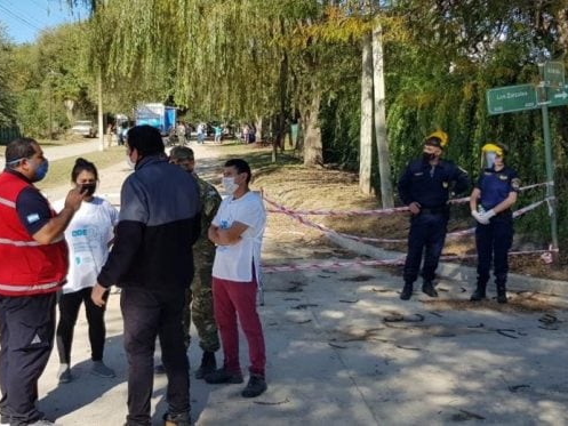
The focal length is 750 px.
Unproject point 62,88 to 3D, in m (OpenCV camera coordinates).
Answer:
(-23.18, -13.02, 78.46)

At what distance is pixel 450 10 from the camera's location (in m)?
11.1

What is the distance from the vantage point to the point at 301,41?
53.6 feet

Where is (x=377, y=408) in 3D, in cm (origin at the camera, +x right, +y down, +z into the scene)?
(61, 126, 485)

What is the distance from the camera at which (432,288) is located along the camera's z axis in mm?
8085

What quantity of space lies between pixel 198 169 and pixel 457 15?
58.5 ft

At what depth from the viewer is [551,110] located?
1039 centimetres

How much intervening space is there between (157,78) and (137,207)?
1615cm

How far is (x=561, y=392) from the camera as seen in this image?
5166 mm

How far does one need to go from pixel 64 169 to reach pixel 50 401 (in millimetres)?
23513

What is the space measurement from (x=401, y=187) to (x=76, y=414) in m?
4.42

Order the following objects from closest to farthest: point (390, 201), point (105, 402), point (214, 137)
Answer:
point (105, 402), point (390, 201), point (214, 137)

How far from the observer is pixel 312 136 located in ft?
78.4

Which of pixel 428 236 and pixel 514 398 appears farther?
pixel 428 236

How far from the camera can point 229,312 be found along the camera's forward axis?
5090mm

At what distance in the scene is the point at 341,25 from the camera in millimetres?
12687

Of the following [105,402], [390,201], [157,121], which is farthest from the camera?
[157,121]

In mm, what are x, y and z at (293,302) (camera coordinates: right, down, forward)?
(96, 935, 7867)

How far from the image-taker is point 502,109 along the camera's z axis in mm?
9513

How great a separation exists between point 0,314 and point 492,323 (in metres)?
4.51

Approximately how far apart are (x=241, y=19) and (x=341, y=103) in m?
5.00

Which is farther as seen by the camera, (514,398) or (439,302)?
(439,302)

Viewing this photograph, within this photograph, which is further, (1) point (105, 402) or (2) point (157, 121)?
(2) point (157, 121)
